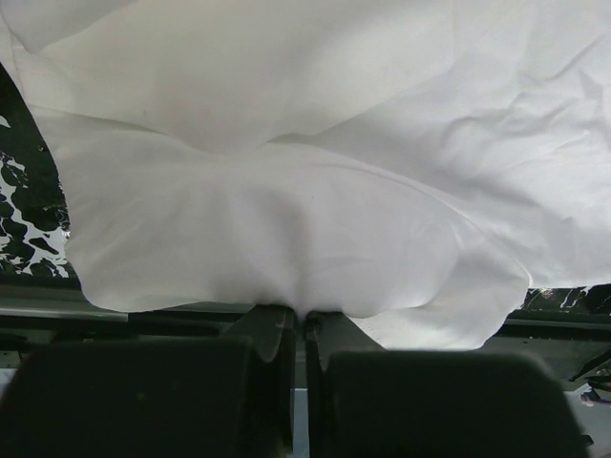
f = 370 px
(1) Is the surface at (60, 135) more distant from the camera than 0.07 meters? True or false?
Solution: True.
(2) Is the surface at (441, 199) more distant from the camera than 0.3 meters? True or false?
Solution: False.
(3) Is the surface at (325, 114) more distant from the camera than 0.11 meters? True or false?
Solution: True.
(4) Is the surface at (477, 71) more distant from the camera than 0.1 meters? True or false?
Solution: True.
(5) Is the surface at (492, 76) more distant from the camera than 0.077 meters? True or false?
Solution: True.
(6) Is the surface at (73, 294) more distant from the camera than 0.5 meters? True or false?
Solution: False.
